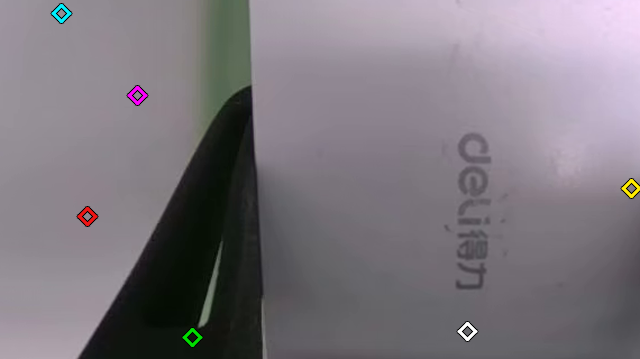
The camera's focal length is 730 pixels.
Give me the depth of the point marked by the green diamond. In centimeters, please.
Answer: 8.6
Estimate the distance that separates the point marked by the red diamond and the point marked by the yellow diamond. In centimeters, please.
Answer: 16.0
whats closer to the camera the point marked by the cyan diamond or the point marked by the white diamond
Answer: point marked by the white diamond
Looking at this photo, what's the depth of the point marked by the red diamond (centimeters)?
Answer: 22.0
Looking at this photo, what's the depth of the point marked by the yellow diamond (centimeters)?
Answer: 11.1
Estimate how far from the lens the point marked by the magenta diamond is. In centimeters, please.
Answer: 21.7
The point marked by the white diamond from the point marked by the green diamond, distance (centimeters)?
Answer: 5.1
